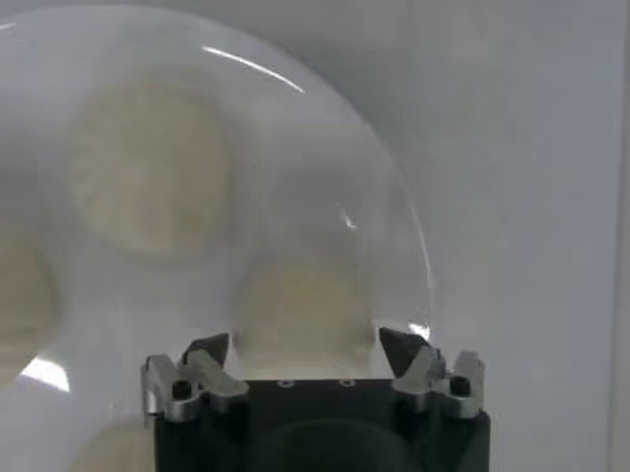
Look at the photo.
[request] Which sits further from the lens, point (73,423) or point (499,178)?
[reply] Point (499,178).
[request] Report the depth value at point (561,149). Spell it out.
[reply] Thirty-one centimetres.
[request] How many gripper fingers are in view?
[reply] Two fingers
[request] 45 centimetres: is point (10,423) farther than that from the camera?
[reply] No.
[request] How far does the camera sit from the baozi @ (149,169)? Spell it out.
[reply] Twenty-two centimetres.
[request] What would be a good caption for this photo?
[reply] Gripper reaching for a pale round bun
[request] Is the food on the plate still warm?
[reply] I can't tell from the photo whether it is warm.
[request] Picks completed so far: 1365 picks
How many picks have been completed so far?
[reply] So far, 1365 picks have been completed.
